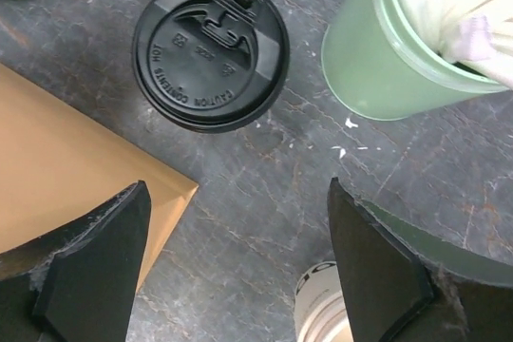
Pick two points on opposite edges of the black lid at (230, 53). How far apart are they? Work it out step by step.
Real size ≈ 8.5 cm
Endpoints: (133, 53), (288, 53)
Apparent size = 288 - 133 = 155 px
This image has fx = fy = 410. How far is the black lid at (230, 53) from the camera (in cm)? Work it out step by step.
Distance from the camera = focal length * real size / apparent size = 410 * 8.5 / 155 = 22.5 cm
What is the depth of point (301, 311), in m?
0.26
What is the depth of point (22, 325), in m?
0.06
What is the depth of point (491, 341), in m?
0.06
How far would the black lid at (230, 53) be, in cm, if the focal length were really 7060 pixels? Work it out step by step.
Distance from the camera = focal length * real size / apparent size = 7060 * 8.5 / 155 = 387.2 cm
